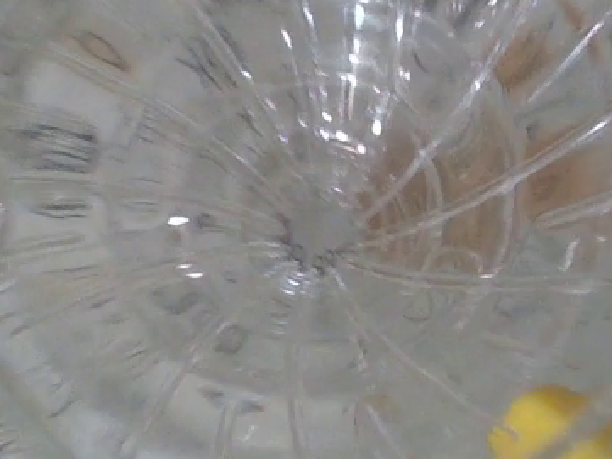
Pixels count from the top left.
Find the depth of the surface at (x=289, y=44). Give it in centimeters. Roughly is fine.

18 centimeters, roughly.

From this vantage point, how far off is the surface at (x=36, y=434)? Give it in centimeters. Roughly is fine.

Roughly 16 centimeters from the viewpoint.

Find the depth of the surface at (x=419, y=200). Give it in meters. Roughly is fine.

The surface at (x=419, y=200) sits about 0.17 meters away.

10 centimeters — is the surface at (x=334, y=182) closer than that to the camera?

nope

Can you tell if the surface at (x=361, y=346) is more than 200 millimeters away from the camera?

nope

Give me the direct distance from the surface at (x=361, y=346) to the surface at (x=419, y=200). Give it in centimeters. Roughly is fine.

My estimate is 4 centimeters.

